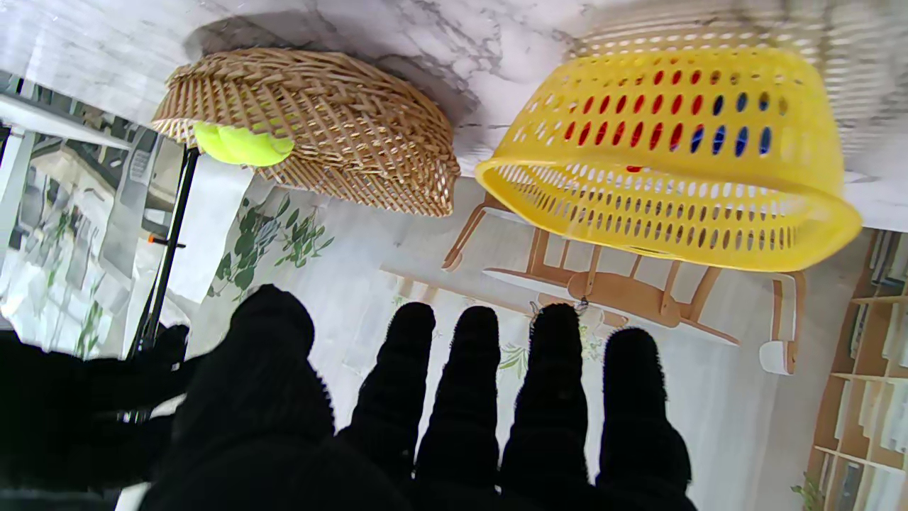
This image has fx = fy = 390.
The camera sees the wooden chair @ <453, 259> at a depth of 77.7 cm.
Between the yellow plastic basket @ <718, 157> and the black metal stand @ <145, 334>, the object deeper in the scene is the black metal stand.
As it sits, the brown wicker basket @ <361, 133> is 7.0 cm tall.
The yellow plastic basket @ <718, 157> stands 7.1 cm high.
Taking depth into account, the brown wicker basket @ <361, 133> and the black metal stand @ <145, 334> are 129.1 cm apart.
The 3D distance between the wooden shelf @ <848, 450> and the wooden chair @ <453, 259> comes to 67.1 cm.
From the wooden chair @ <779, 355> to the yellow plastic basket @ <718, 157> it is 63.5 cm.
